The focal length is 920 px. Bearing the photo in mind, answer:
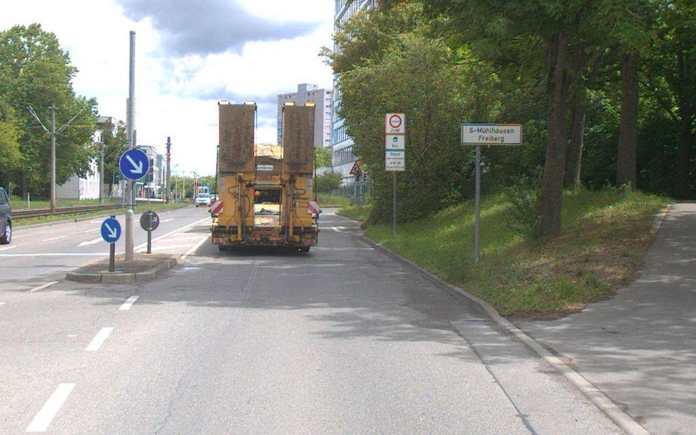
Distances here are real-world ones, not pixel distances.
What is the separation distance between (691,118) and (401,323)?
90.0 ft

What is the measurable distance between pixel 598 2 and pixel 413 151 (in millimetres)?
20205

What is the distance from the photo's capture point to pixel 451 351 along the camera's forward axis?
29.5 ft

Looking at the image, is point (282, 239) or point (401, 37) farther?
point (401, 37)

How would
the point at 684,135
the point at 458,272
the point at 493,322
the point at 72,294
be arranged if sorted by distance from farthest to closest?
1. the point at 684,135
2. the point at 458,272
3. the point at 72,294
4. the point at 493,322

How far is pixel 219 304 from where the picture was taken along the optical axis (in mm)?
12241

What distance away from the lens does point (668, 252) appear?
1431 centimetres

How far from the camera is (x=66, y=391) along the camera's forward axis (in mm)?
7003

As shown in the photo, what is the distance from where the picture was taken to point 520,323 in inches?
431

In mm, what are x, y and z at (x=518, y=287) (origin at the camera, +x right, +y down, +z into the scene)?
(2375, 921, 12913)

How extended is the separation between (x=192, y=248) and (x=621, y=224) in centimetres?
1131

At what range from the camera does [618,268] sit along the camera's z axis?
44.9 ft

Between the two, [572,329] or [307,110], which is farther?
[307,110]

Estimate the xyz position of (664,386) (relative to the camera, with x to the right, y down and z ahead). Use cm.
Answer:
(250, 127, 740)

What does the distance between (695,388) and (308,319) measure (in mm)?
4810

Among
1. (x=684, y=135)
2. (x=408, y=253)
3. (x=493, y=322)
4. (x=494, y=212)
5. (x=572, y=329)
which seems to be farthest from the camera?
(x=684, y=135)

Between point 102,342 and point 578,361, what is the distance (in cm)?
457

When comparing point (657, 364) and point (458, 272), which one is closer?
point (657, 364)

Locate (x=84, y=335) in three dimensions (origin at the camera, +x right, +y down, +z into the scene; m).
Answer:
(-2.74, 1.17, 9.49)

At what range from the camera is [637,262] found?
13827 mm

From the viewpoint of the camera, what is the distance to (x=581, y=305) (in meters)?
11.7

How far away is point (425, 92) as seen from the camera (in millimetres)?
31890

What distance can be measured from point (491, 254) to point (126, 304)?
24.7 ft
